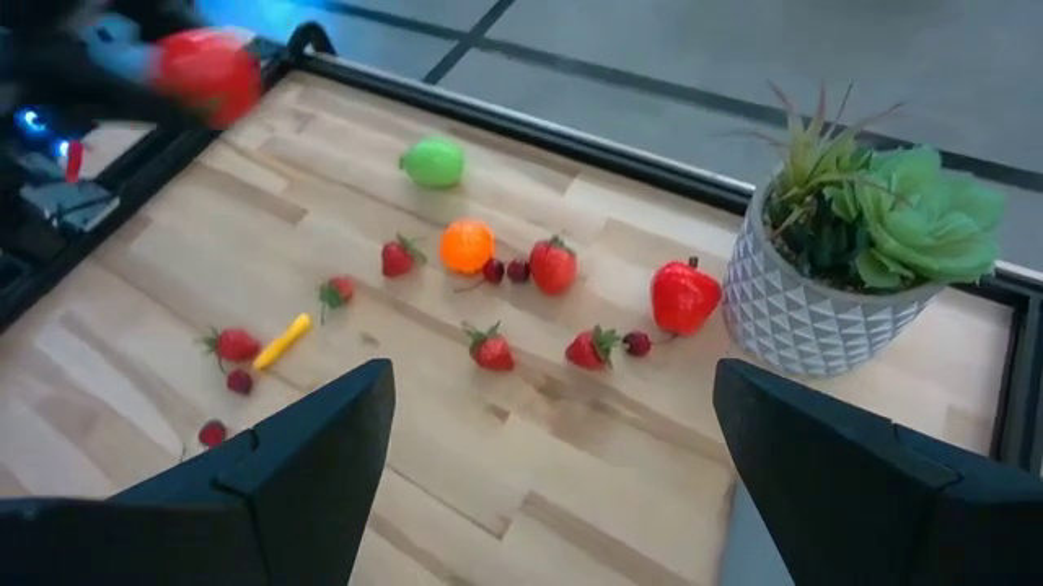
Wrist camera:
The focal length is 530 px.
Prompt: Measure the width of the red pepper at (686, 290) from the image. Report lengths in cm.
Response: 5.6 cm

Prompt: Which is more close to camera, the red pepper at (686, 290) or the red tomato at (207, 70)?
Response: The red tomato

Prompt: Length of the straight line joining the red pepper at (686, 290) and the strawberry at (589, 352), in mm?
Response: 93 mm

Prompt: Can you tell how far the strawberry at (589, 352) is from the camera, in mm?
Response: 439 mm

